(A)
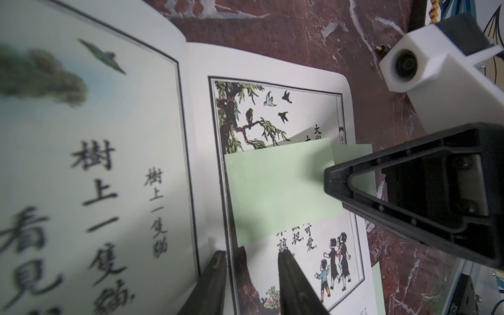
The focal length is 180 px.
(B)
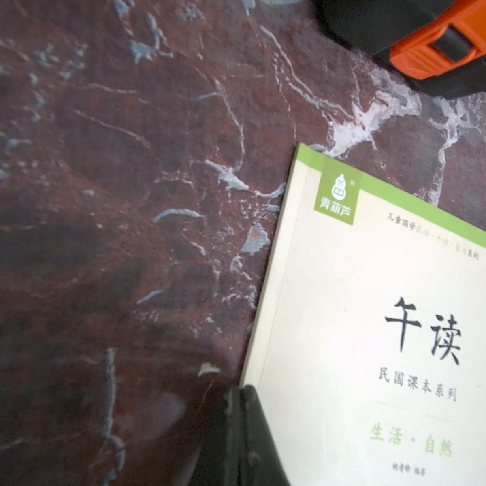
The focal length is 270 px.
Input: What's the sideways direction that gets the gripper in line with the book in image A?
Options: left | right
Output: left
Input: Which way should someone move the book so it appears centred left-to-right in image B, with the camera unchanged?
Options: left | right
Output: left
